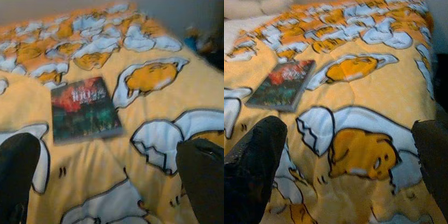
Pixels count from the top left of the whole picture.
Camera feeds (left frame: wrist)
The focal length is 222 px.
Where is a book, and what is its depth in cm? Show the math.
Position in the image: (84, 109)
Edge pixels: (52, 113), (113, 105)
Apparent size = sqrt((113 - 52)^2 + (113 - 105)^2) = 62 px
True size ≈ 13.7 cm
Distance = focal length * true size / apparent size = 222 * 13.7 / 62 = 49.1 cm
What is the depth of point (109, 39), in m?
0.813
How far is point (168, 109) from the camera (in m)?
0.450
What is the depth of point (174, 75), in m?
0.530
